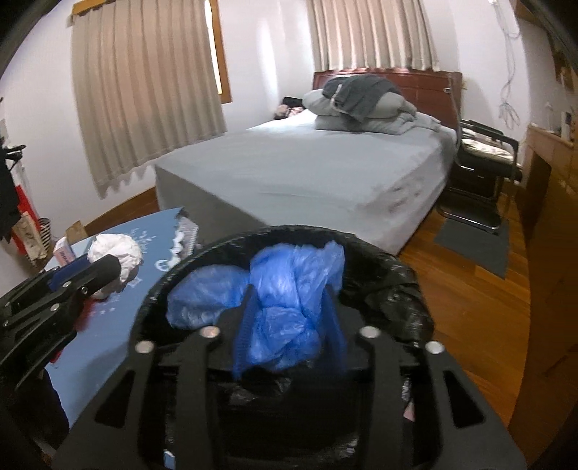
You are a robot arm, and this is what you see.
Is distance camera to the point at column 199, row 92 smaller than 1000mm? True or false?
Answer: False.
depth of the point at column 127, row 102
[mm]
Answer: 1350
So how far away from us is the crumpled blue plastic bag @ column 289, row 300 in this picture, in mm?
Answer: 114
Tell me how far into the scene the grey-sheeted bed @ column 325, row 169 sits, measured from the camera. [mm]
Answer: 695
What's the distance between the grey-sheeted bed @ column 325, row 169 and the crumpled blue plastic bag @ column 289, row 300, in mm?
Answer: 644
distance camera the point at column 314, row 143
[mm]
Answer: 1061
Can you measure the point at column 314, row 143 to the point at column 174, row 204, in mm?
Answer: 1000
